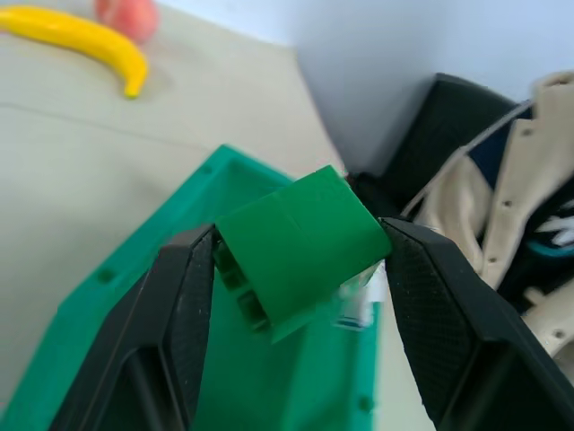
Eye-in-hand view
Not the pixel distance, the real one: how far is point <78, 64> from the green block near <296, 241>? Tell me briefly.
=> About 39.1cm apart.
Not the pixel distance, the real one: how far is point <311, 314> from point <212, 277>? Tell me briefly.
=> About 2.9cm apart.
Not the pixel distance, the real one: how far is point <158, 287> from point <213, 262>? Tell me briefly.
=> About 3.3cm apart.
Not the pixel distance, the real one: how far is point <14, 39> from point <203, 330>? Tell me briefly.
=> About 42.7cm apart.
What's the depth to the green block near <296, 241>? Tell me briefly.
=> It's 9.9cm away.
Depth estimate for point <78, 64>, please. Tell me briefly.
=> It's roughly 37.4cm from the lens.
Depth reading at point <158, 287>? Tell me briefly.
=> 6.7cm.
